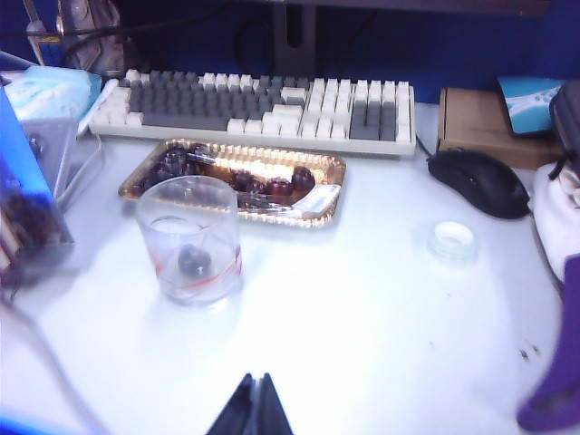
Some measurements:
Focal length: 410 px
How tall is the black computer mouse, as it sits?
~4.0cm
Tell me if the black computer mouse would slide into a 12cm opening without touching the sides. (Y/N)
Y
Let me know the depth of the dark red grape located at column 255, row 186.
~46.0cm
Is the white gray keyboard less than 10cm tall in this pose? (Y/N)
Y
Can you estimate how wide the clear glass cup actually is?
~7.1cm
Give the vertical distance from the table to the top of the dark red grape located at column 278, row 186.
~2.9cm
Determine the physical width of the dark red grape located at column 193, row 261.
~2.5cm
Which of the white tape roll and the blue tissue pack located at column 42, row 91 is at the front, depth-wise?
the white tape roll
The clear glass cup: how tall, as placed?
~8.7cm
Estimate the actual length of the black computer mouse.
~12.0cm
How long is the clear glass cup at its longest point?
~10.6cm
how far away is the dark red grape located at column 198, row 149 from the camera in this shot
~51.5cm
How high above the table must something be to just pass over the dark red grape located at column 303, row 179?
~3.2cm
